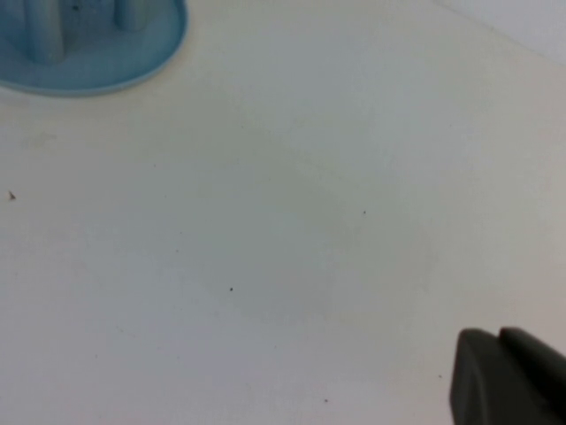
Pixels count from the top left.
**Estimate how far from the lens the bare white table at column 283, row 230 is. In centimetres, please.**
36.0 cm.

**Quick one: depth of point column 245, row 179 (centimetres)?**
37.3 cm.

**which is deeper point column 412, row 237 or point column 367, row 77**
Point column 367, row 77.

**The stand at column 89, row 62: how much farther than point column 76, row 194 (centimetres)?**
5.5 cm.

**In terms of distance to the camera, which is greater: point column 497, row 104 or point column 179, row 117?**
Point column 497, row 104.

**Can you measure the bare white table at column 283, row 230 to the stand at column 89, row 62 (centimetres)?**
18.4 cm.

**Please tell me the depth of point column 373, row 243 as seen from the camera. In centimetres, please.**
37.6 cm.

